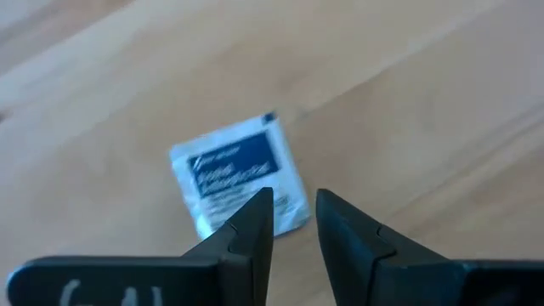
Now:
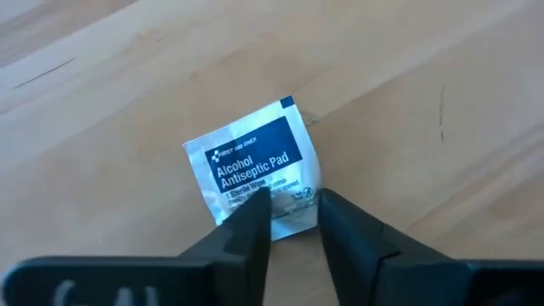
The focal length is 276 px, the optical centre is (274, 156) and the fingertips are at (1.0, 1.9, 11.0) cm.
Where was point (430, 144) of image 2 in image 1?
[422, 131]
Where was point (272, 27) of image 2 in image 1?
[263, 24]
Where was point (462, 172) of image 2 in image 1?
[454, 156]
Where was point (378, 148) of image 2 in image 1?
[369, 136]
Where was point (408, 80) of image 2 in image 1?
[400, 70]
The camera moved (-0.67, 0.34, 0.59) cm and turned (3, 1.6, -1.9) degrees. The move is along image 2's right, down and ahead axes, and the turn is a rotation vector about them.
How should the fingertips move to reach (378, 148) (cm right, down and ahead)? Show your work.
Same point in image 1: (369, 136)
Lens distortion: small
Without the rotation = (369, 136) rotated by (-3, -1.6, 1.9) degrees = (361, 154)
Parallax in x = 361 - 378 = -17 px
Pixels from centre = 361 - 274 = 87 px
Depth = (focal length * move right - pixels from centre * move ahead) / parallax = (276 * (-0.67) - 87 * 0.59) / (-17) = (-184.92 - 51.33) / (-17) = -236.25 / (-17) = 13.9 cm
Right of the camera = (x - centre x) * depth / focal length = (378 - 274) * 13.9 / 276 = 5.2 cm
Down from the camera = (y - centre y) * depth / focal length = (148 - 156) * 13.9 / 276 = -0.4 cm
Offset = (right, down, depth) - fingertips = (5.2, -0.4, 13.9) - (1.0, 1.9, 11.0) = (4.2, -2.3, 2.9) cm
Is that point where the fingertips would close? no
